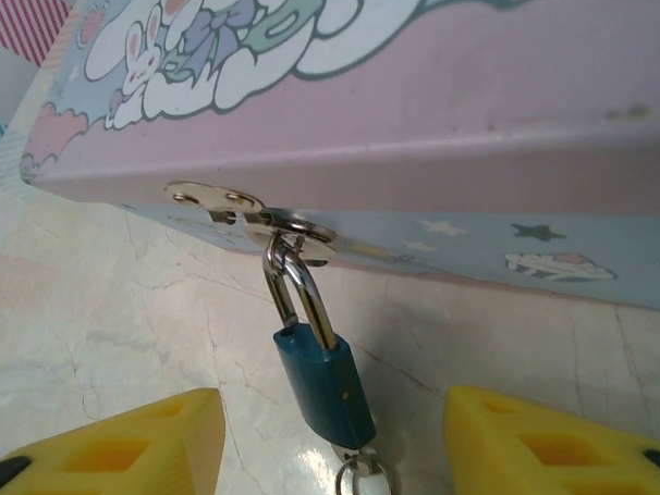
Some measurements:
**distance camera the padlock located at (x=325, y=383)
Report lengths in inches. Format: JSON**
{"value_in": 3.7}

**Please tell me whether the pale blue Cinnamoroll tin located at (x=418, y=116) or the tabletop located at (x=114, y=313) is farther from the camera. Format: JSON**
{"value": "tabletop"}

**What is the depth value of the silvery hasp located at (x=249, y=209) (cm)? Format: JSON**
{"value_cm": 7.7}

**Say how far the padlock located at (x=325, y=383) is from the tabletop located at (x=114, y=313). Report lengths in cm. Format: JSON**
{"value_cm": 15.9}

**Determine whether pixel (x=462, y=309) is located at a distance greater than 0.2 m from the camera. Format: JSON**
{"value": false}

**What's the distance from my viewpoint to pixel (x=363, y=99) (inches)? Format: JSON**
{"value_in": 1.8}

